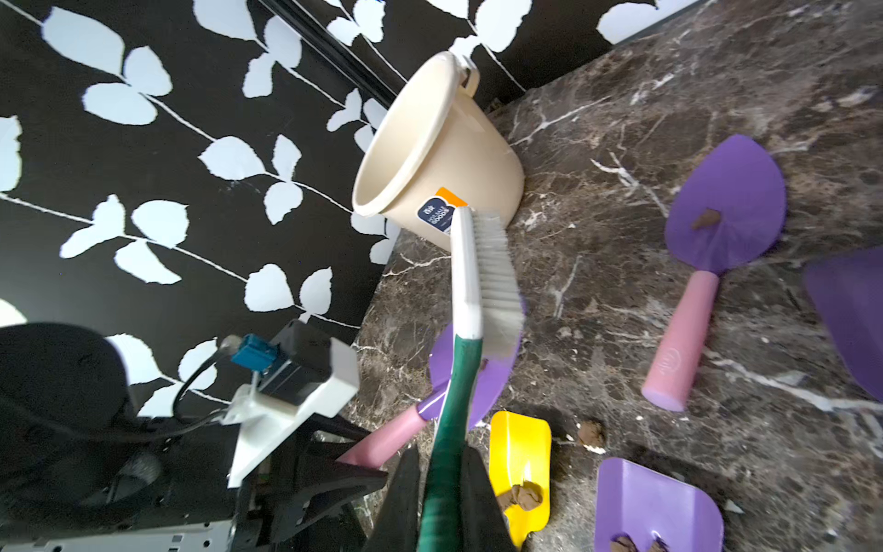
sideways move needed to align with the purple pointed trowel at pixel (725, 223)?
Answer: 23 centimetres to the right to line up with the purple pointed trowel at pixel (725, 223).
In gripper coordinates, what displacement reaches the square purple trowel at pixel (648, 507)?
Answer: The TCP reaches the square purple trowel at pixel (648, 507) after a tool-frame translation of 14 centimetres to the right, 13 centimetres down and 6 centimetres forward.
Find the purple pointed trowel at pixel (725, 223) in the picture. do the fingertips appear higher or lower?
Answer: The fingertips are lower in the picture.
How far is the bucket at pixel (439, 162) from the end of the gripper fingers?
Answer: I'd put it at 31 centimetres.
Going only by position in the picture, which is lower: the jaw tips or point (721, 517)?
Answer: Point (721, 517) is lower in the picture.
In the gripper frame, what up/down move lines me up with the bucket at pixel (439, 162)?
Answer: In the gripper's own frame, the vertical correction needed to align with the bucket at pixel (439, 162) is 5 centimetres up.
